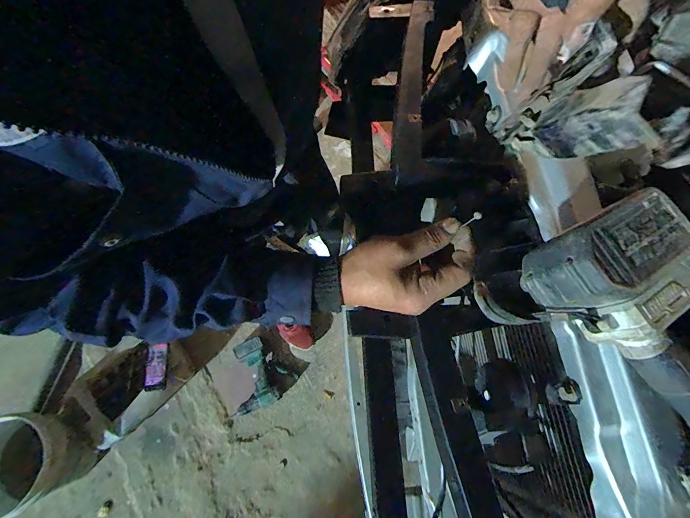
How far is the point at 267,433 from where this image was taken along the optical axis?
1.174 m

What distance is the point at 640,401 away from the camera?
0.307m

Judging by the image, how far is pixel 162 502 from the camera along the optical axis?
43.35 inches

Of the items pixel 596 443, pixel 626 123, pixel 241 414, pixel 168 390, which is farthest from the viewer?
pixel 241 414

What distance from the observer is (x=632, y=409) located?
0.306 meters

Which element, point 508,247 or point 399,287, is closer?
point 399,287

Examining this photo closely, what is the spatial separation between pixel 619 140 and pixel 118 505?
1.559m

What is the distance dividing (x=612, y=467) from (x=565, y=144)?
0.290 m

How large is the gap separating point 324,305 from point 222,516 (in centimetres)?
116.2

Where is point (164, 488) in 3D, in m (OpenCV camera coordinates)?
(-0.595, 0.756, 1.114)

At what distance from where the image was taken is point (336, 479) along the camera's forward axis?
1.128m

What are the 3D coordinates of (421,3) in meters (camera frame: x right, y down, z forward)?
(0.121, -0.405, 0.535)

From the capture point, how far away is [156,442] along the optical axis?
114.9 cm

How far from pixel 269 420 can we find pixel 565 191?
3.774ft

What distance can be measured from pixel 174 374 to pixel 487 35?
115.2cm

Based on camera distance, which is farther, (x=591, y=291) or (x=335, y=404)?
(x=335, y=404)

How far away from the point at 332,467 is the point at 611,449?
103.2cm

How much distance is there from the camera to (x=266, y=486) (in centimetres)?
113.0

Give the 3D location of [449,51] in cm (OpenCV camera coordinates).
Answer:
(16.7, -33.0, 53.9)

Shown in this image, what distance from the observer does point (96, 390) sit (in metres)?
1.094

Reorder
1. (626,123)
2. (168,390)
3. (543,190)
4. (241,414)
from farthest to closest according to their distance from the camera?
(241,414)
(168,390)
(543,190)
(626,123)

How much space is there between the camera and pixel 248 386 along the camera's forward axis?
1187mm

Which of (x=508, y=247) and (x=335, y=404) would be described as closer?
(x=508, y=247)
